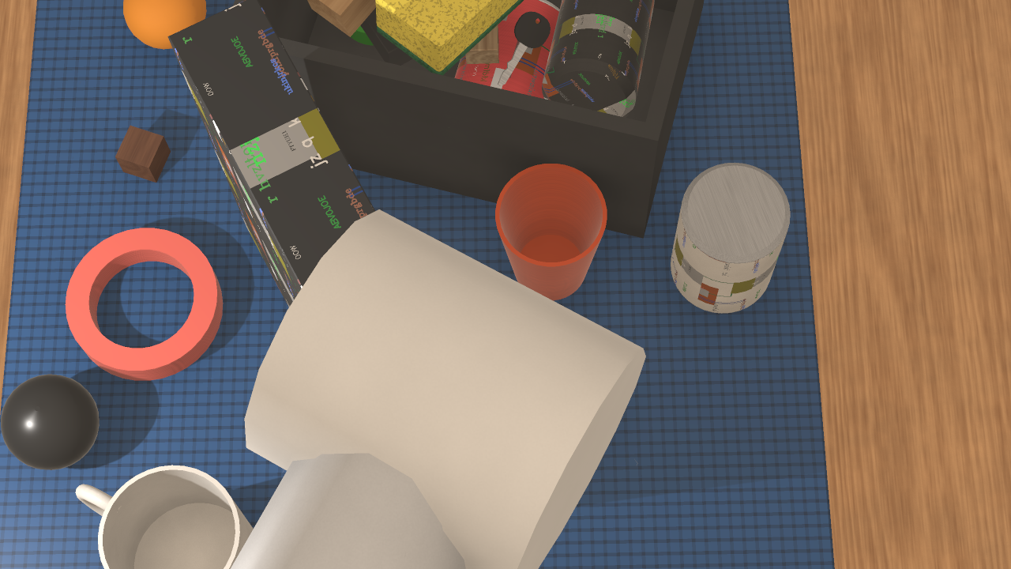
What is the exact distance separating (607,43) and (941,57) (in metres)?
1.13

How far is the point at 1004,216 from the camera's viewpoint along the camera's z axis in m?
2.15

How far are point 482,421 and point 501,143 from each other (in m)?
0.63

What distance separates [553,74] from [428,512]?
2.151 feet

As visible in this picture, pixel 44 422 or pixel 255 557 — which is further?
pixel 44 422

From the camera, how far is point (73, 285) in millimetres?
1266

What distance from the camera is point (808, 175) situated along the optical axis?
2.18m

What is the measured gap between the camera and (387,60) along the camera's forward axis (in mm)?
1261

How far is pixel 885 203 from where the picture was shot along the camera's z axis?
216.3cm

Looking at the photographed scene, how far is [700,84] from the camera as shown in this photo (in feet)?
4.40

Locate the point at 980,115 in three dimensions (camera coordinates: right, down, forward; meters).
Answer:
(0.599, -0.212, 2.202)

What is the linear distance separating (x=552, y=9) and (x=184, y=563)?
0.48 meters

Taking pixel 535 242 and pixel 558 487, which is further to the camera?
pixel 535 242

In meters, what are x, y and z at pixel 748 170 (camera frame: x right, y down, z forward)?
(0.166, -0.078, 1.195)

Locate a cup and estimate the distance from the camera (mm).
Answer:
[550,227], 1285 mm

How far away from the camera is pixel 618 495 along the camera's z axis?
123.0 centimetres

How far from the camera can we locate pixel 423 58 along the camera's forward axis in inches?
47.88
